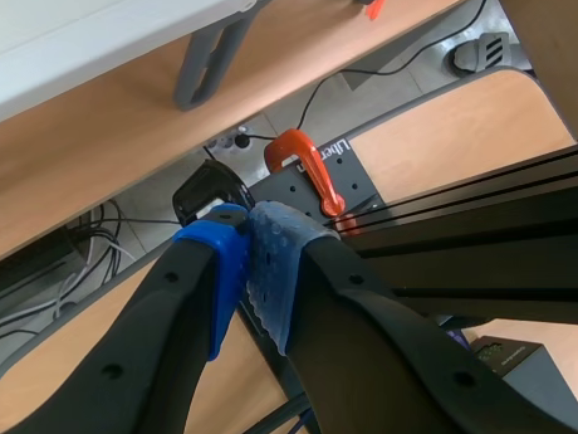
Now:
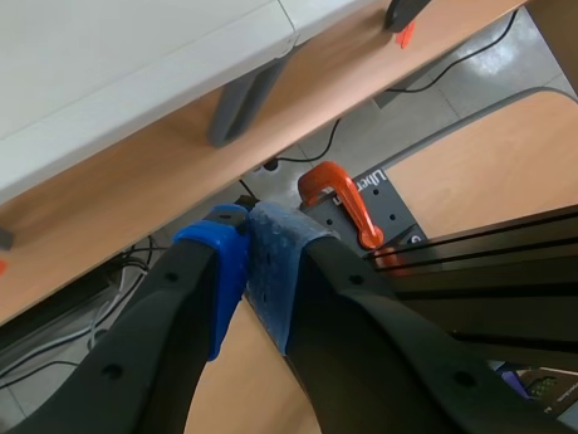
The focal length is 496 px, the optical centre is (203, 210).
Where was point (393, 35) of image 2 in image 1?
[363, 7]
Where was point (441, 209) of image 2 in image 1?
[402, 181]
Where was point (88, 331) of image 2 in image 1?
[54, 303]
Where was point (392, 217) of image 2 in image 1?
[354, 186]
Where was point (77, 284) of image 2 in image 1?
[39, 249]
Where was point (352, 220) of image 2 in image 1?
[315, 188]
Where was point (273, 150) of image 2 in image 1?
[239, 117]
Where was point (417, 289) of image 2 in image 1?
[371, 248]
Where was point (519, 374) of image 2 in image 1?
[468, 338]
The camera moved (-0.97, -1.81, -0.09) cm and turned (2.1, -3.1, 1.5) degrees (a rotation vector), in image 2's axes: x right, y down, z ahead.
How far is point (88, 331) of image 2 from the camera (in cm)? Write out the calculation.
In image 1: (54, 303)
Lens distortion: small
With the camera's turn undone = (54, 303) rotated by (-2.1, 3.1, -1.5) degrees = (84, 324)
Shift in y = 324 − 331 = -7 px, too small to triangulate
Depth ≈ 111.2 cm
